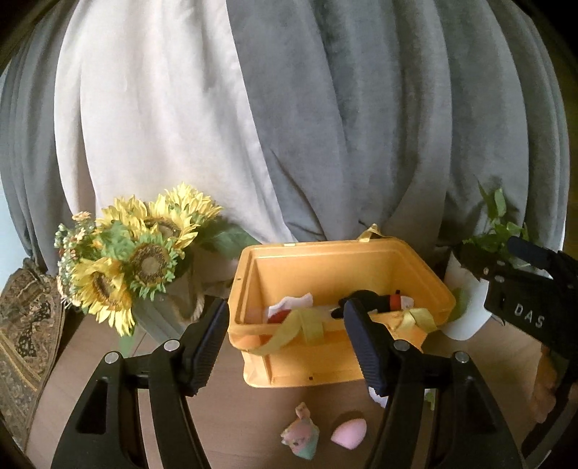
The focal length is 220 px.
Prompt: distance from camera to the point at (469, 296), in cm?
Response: 25.7 centimeters.

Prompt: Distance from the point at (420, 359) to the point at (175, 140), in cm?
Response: 41.6 centimeters.

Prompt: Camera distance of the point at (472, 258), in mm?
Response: 250 millimeters.

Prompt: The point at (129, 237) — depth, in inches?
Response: 8.1 inches.

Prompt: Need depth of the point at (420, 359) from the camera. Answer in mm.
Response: 63 millimeters.

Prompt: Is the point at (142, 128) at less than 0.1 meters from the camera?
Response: No.

